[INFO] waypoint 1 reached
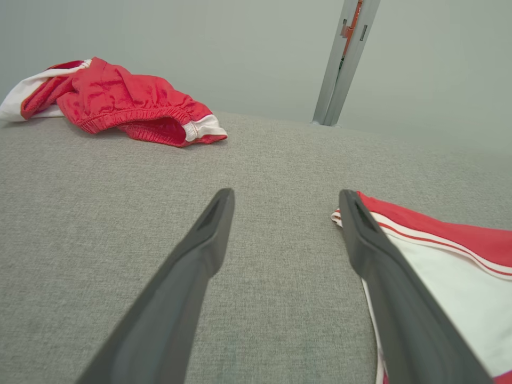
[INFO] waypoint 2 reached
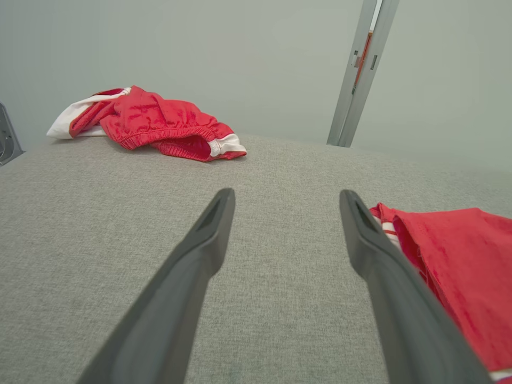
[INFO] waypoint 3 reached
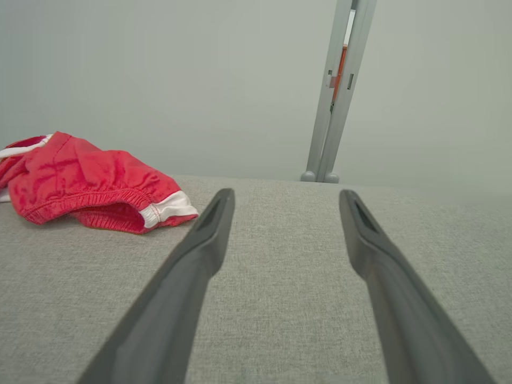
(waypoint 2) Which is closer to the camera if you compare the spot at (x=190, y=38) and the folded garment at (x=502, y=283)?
folded garment at (x=502, y=283)
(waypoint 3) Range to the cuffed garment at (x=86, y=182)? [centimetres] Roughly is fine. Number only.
27
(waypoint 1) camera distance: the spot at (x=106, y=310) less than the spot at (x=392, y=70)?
yes
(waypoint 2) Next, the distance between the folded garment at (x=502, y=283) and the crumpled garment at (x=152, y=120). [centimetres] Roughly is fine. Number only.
41
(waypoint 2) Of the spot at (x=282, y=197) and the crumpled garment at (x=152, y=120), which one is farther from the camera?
crumpled garment at (x=152, y=120)
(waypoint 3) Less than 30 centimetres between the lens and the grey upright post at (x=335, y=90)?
no
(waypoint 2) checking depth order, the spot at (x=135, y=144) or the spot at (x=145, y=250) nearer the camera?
spot at (x=145, y=250)
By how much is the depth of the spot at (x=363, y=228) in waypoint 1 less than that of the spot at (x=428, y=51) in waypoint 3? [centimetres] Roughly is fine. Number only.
45
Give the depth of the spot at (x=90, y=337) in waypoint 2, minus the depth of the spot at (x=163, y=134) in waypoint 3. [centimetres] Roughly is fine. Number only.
-47
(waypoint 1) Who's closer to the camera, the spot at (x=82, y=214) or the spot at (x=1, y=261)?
spot at (x=1, y=261)
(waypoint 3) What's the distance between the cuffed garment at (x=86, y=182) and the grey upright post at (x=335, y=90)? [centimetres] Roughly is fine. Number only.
53
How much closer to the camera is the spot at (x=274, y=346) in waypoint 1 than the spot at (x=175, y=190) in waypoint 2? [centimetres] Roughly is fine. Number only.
13
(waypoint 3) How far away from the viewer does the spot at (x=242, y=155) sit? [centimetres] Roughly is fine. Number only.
68
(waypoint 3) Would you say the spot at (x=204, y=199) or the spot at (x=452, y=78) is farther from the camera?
spot at (x=452, y=78)
